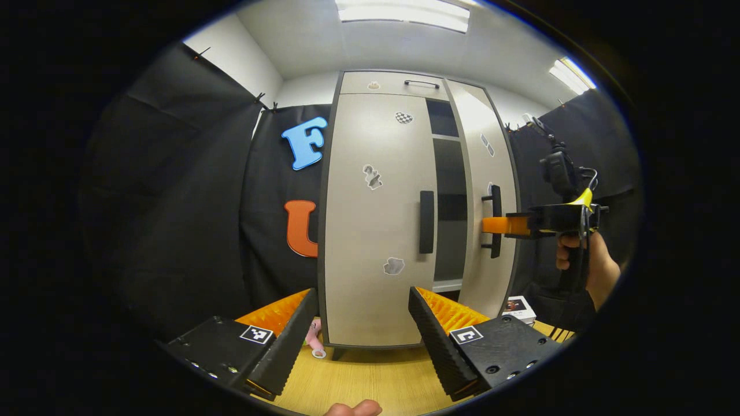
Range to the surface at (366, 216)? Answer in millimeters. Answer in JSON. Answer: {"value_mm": 373}
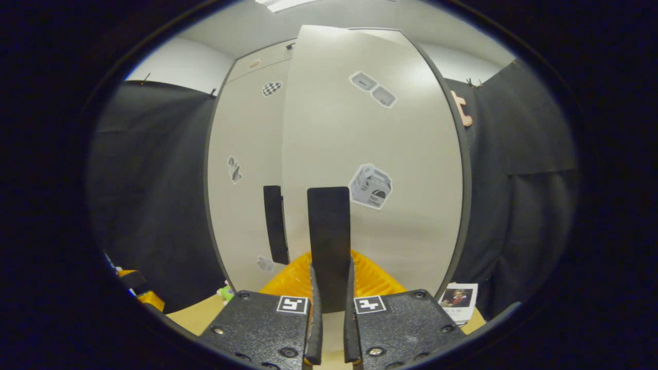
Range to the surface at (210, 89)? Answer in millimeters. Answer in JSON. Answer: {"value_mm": 723}
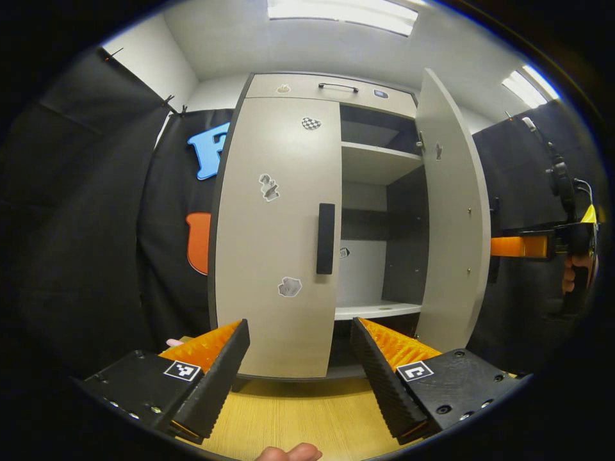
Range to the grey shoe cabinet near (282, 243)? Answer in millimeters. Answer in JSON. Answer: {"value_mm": 372}
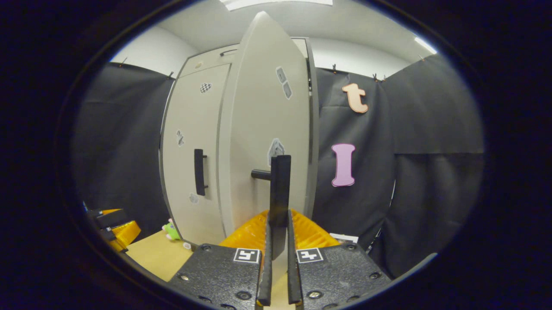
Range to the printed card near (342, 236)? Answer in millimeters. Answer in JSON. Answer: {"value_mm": 568}
